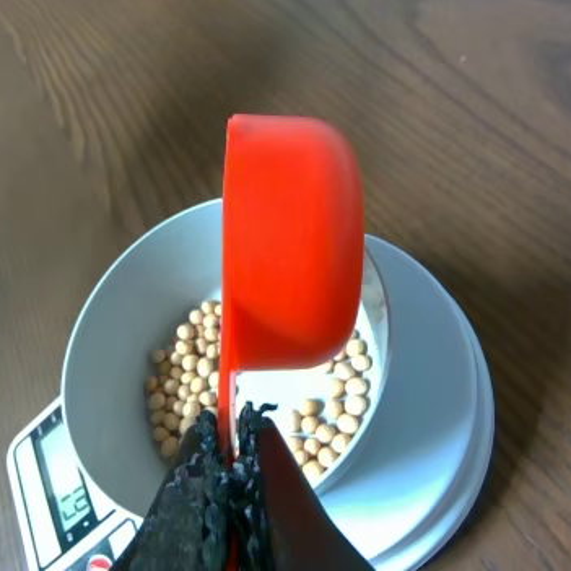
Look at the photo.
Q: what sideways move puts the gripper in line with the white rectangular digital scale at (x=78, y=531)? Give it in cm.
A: 6 left
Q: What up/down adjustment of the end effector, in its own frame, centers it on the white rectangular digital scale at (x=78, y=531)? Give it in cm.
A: 13 down
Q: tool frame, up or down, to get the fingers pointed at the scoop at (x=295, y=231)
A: up
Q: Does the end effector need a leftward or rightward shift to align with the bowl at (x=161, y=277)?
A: left
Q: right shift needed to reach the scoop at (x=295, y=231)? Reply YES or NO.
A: YES.
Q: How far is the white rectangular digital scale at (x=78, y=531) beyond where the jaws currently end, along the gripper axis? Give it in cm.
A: 9
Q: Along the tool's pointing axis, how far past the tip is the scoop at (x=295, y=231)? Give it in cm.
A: 3
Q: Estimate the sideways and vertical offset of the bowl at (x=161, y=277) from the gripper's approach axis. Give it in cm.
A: 2 left / 2 down
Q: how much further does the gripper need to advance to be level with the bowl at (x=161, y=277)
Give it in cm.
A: 13
